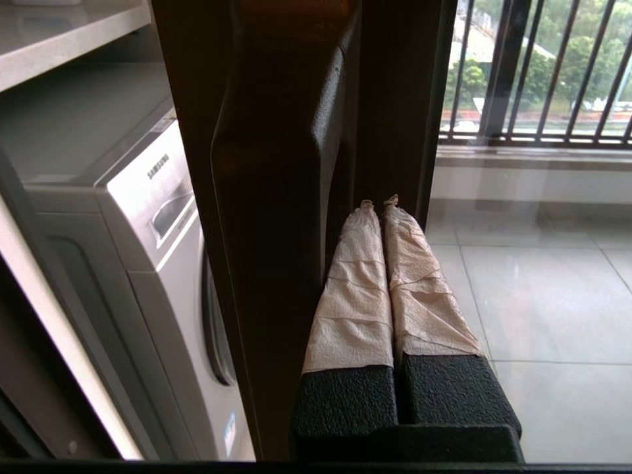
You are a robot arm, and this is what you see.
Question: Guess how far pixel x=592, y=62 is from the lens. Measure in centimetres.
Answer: 179.9 cm

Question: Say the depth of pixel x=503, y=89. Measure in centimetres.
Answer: 186.8 cm

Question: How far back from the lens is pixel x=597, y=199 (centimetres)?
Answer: 200.6 cm

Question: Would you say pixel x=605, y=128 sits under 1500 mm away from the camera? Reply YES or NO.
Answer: NO

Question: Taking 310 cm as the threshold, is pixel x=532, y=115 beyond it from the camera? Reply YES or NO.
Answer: NO

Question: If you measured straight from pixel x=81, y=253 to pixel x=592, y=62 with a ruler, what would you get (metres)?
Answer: 2.094 m

